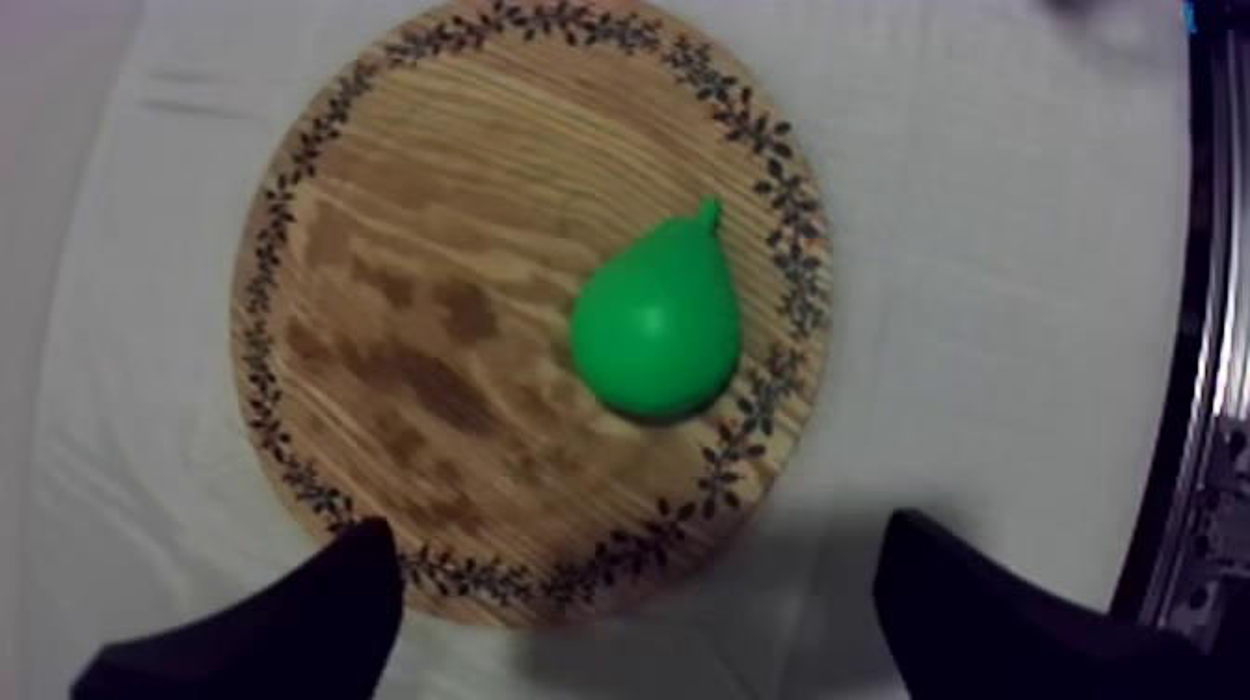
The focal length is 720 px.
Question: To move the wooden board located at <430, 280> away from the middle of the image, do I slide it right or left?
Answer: left

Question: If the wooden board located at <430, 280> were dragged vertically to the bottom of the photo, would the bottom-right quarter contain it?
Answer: no

